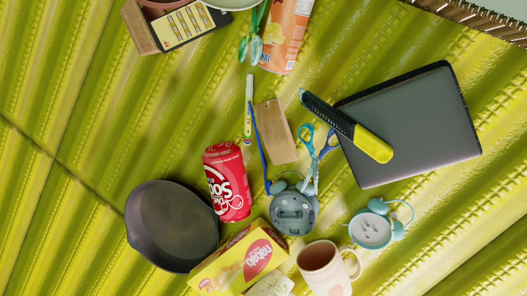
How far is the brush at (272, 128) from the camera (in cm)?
67.4
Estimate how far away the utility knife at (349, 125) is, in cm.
56.6
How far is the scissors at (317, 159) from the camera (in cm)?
65.5
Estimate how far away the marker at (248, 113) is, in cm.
69.3
